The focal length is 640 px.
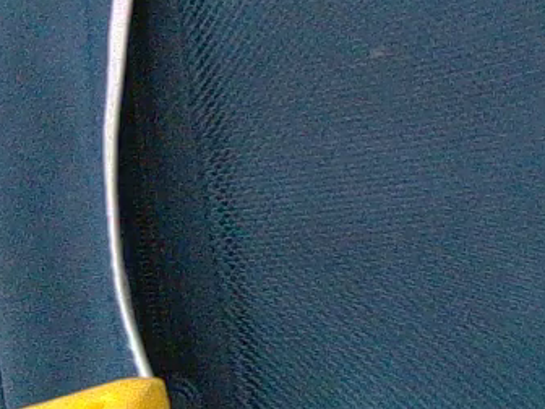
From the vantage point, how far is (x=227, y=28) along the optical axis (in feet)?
0.513

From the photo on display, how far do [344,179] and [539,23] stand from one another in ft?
0.184

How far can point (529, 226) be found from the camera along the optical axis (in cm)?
13.3

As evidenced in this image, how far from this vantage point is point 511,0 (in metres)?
0.135

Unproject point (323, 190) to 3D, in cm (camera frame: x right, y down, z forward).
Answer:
(1.2, -0.3, 14.5)

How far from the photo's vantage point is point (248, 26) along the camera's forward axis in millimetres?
154

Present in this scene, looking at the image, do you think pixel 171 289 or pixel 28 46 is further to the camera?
pixel 28 46

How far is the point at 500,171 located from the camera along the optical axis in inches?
5.33

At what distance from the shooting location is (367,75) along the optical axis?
0.145m

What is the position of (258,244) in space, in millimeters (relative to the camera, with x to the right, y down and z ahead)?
(-3, 9, 148)

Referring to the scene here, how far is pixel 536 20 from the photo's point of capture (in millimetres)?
133

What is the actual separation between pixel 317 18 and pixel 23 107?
8.0cm

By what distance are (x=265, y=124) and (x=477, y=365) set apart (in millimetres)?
73

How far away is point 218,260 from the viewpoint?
15.2 cm

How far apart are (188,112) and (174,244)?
0.032 m

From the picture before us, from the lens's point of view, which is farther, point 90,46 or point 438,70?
point 90,46

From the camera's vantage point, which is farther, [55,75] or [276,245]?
[55,75]

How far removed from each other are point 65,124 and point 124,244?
35 millimetres

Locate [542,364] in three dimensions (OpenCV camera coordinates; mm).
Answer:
(58, 35, 132)

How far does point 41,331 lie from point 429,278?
0.315 feet

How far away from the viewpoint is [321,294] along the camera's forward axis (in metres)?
0.144
